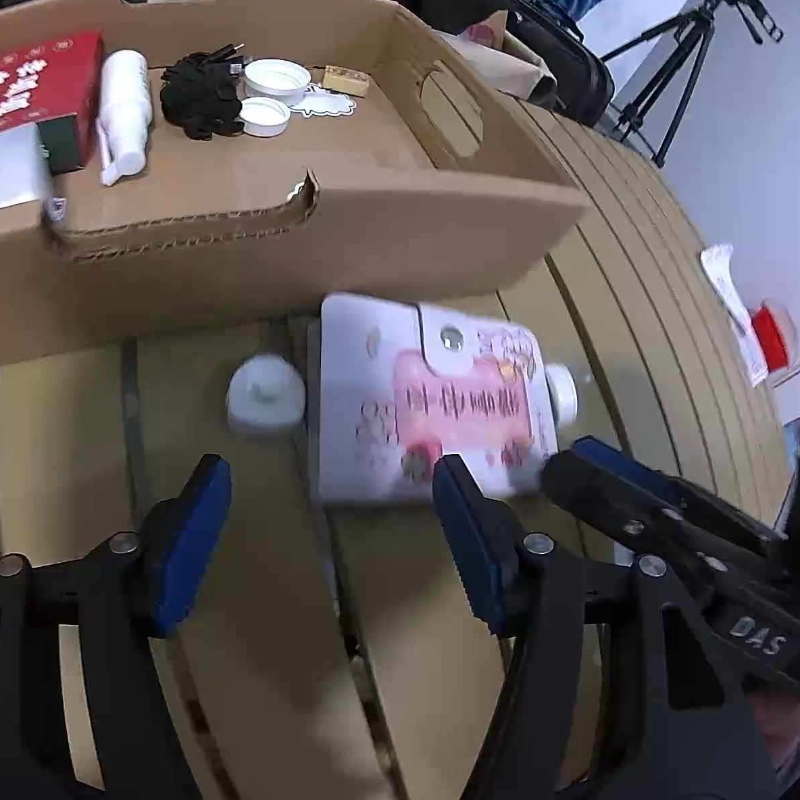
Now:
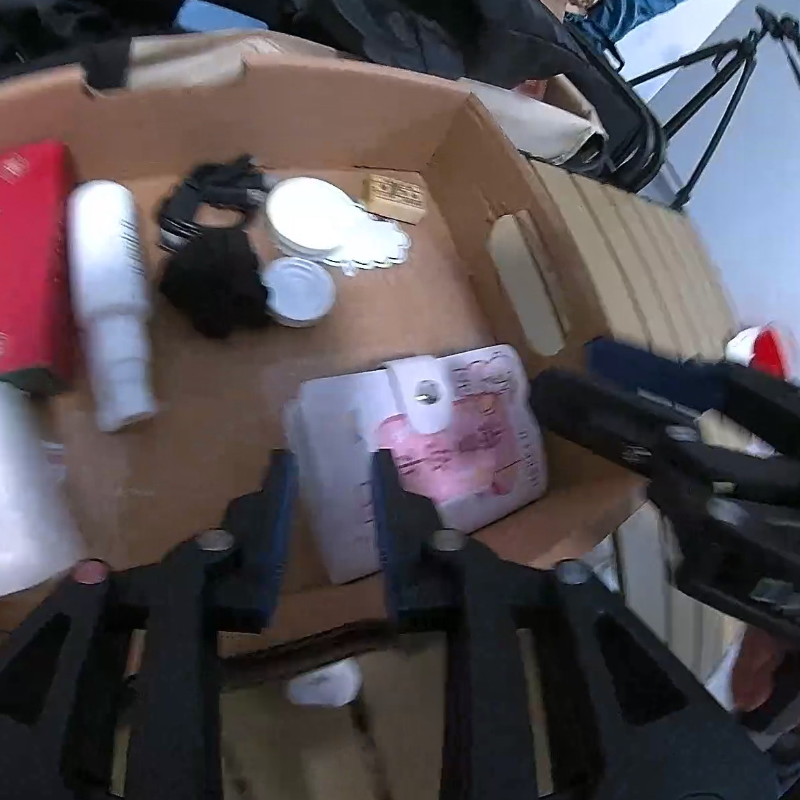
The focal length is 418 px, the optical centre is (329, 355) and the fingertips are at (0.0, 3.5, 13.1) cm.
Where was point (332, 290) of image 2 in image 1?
[291, 117]
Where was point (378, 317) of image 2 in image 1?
[328, 137]
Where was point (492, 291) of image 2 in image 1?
[425, 129]
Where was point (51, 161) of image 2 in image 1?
[91, 41]
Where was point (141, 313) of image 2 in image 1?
[147, 112]
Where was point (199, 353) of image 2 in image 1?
[186, 148]
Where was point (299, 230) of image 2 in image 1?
[267, 80]
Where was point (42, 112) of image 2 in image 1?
[87, 11]
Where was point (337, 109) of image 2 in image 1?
[298, 16]
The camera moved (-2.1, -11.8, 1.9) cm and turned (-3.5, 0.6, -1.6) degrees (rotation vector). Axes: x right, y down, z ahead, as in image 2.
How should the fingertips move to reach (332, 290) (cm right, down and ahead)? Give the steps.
Match in image 1: (291, 117)
Lens distortion: too large to triangulate
Depth ≈ 17.5 cm
Right of the camera = (x - centre x) × depth / focal length = (332 - 329) × 17.5 / 418 = 0.1 cm
Down from the camera = (y - centre y) × depth / focal length = (290 - 355) × 17.5 / 418 = -2.7 cm
From the fingertips = (right, down, depth) - fingertips = (0.1, -2.7, 17.5) - (0.0, 3.5, 13.1) = (0.1, -6.2, 4.4) cm
Between the fingers? no
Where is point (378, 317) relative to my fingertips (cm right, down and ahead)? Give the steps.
Match in image 1: (328, 137)
Lens distortion: too large to triangulate
Depth ≈ 18.8 cm
Right of the camera = (x - centre x) × depth / focal length = (378 - 329) × 18.8 / 418 = 2.2 cm
Down from the camera = (y - centre y) × depth / focal length = (317 - 355) × 18.8 / 418 = -1.7 cm
From the fingertips = (right, down, depth) - fingertips = (2.2, -1.7, 18.8) - (0.0, 3.5, 13.1) = (2.2, -5.2, 5.7) cm
Between the fingers? no
